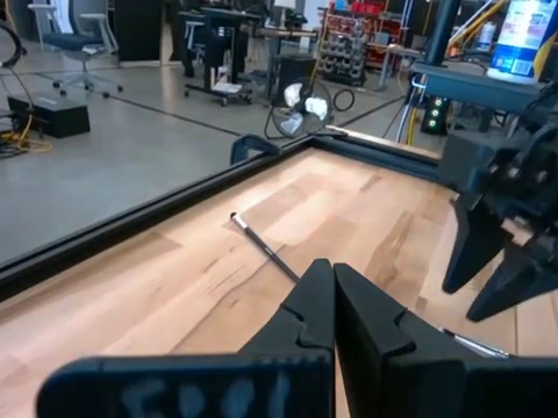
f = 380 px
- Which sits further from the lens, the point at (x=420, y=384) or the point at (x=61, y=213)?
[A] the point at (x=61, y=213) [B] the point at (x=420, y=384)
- A
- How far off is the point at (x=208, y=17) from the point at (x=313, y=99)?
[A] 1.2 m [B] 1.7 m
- B
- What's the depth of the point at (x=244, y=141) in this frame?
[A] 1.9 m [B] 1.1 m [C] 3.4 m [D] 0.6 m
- D
